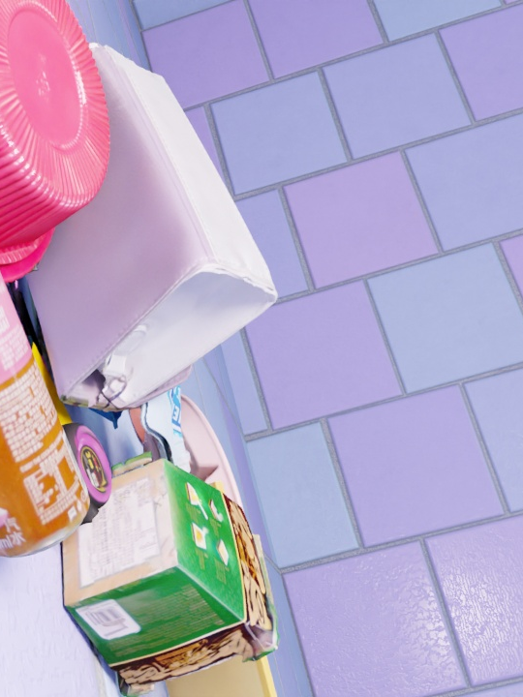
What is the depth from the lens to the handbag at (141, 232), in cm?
58.9
